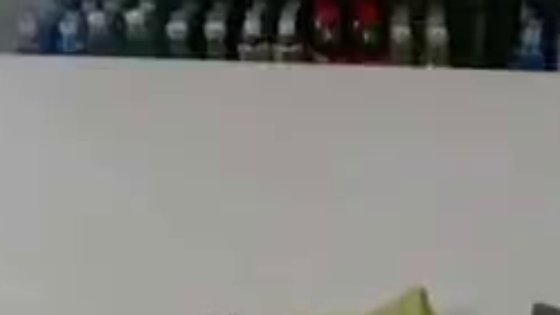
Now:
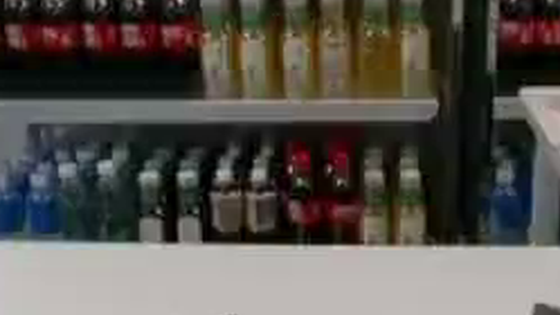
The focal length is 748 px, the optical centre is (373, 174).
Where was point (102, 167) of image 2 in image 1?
[130, 17]
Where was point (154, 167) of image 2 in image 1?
[181, 18]
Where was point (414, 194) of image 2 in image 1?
[441, 50]
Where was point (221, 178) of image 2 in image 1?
[249, 31]
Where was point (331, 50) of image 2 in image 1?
out of view
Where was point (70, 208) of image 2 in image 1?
hidden
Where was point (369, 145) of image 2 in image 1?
[397, 2]
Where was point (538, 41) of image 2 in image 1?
out of view
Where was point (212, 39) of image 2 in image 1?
out of view
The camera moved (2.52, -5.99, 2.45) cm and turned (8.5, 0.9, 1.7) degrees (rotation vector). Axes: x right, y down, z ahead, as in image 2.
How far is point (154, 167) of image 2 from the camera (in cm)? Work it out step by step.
Same point in image 1: (181, 18)
Lens distortion: small
With the camera's turn undone = (181, 18) rotated by (-8.5, -0.9, -1.7) degrees = (169, 137)
Disparity in y = 137 − 167 = -30 px
Pixels from centre = 137 − 174 = -37 px
Depth = (focal length × move down − pixels from centre × move ahead) ÷ disparity = (748 × (-5.99) − (-37) × 2.45) ÷ (-30) = (-4480.52 − (-90.65)) ÷ (-30) = -4389.87 ÷ (-30) = 146.3 cm
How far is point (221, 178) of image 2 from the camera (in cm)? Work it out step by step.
Same point in image 1: (249, 31)
Lens distortion: small
With the camera's turn undone = (249, 31) rotated by (-8.5, -0.9, -1.7) degrees = (237, 147)
Disparity in y = 147 − 178 = -31 px
Pixels from centre = 147 − 174 = -27 px
Depth = (focal length × move down − pixels from centre × move ahead) ÷ disparity = (748 × (-5.99) − (-27) × 2.45) ÷ (-31) = (-4480.52 − (-66.15)) ÷ (-31) = -4414.37 ÷ (-31) = 142.4 cm
